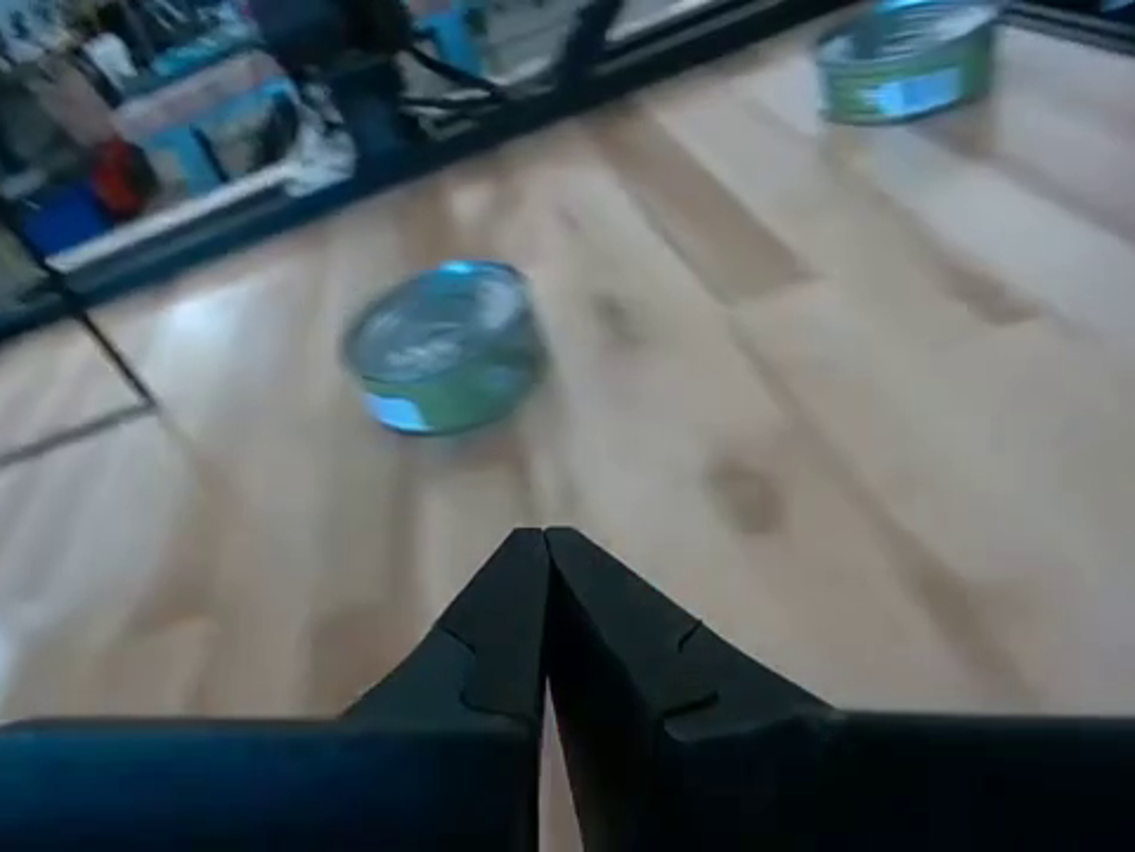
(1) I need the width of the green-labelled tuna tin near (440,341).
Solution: 73 millimetres.
